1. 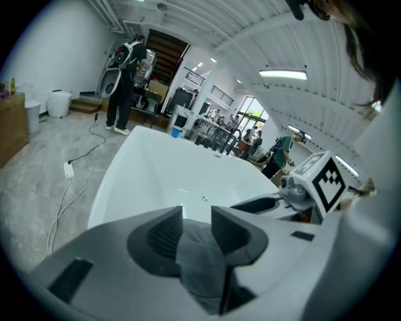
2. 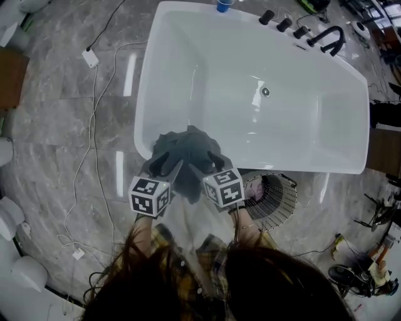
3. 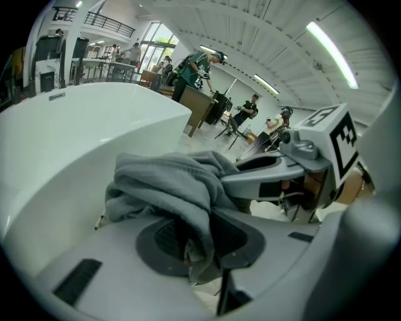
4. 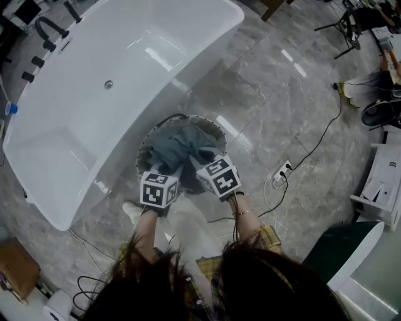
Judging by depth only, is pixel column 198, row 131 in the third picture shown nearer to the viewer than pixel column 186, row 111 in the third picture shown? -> no
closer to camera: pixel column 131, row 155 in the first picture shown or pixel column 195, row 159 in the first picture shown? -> Closer: pixel column 131, row 155 in the first picture shown
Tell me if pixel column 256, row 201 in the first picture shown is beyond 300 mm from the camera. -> no
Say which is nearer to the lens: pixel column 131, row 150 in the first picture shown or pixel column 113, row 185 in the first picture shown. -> Pixel column 113, row 185 in the first picture shown sits closer.
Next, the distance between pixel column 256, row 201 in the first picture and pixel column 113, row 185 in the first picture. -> I get 339 mm.
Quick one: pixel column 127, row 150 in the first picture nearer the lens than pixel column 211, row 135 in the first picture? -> yes
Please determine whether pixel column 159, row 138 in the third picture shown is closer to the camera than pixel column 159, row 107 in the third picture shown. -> yes
